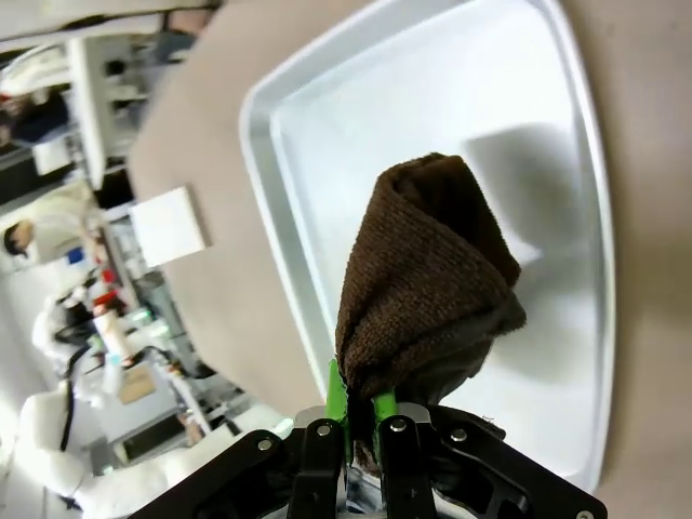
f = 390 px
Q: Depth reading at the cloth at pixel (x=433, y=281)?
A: Approximately 10.9 cm.
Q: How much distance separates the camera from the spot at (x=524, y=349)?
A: Approximately 23.1 cm.
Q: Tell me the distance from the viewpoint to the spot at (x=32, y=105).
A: Approximately 260.3 cm.
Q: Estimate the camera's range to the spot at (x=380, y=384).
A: Approximately 11.4 cm.
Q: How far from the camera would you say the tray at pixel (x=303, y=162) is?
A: Approximately 33.8 cm.
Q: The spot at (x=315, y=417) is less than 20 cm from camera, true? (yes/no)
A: Yes.
